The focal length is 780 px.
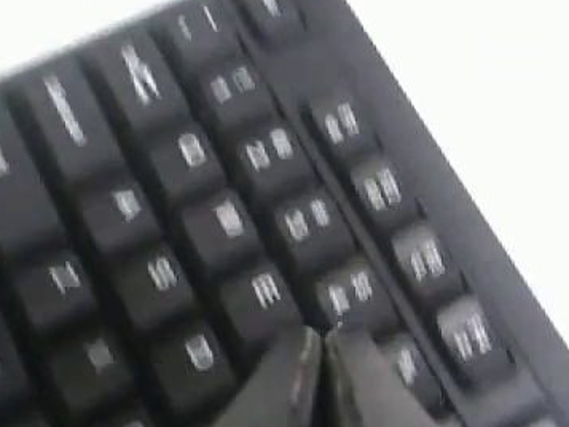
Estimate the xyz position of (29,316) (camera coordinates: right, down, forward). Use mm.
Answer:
(-55, 22, 172)

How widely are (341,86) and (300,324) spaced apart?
60 millimetres

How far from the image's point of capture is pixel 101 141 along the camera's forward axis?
0.609ft

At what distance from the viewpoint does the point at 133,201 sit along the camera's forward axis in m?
0.18

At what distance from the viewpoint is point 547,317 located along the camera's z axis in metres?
0.17

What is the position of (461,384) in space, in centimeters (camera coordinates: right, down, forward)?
(3.8, 3.7, 16.9)

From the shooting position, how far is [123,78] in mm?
191

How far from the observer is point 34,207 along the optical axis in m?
0.18

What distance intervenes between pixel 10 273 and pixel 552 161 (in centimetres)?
13.8

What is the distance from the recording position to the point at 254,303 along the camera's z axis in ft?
0.57

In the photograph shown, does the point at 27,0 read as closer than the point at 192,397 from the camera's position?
No

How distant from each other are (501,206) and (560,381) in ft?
0.17

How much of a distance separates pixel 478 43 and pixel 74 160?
0.12 m

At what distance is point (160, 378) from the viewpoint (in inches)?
6.61

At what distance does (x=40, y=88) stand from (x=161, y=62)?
1.15 inches

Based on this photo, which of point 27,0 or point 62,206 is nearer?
point 62,206

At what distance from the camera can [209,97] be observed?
189 millimetres

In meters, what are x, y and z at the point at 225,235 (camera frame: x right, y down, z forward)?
(-0.013, 0.005, 0.178)

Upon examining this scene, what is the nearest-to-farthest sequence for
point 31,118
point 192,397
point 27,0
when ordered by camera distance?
1. point 192,397
2. point 31,118
3. point 27,0

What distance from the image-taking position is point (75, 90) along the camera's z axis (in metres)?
0.19

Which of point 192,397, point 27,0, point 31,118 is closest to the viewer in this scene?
point 192,397

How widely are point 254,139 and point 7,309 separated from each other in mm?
67
